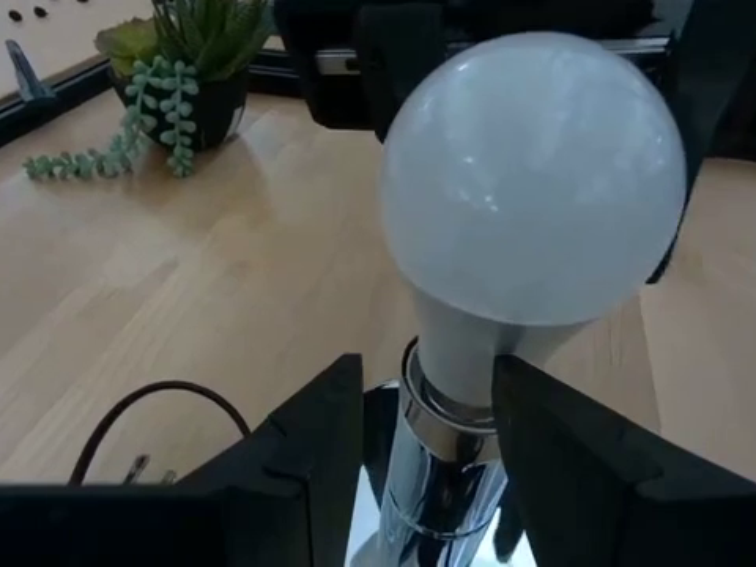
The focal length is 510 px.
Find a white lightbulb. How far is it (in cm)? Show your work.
Pixel: (534, 167)
Opposite edges: (406, 278), (655, 90)
Span in the image = √((655 - 406)² + (278 - 90)²) = 312 px
True span ≈ 4.9 cm
Distance from the camera = focal length · true span / span in the image = 510 · 4.9 / 312 = 8.0 cm
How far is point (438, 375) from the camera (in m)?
0.118
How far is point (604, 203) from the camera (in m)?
0.076
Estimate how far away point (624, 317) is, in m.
0.271
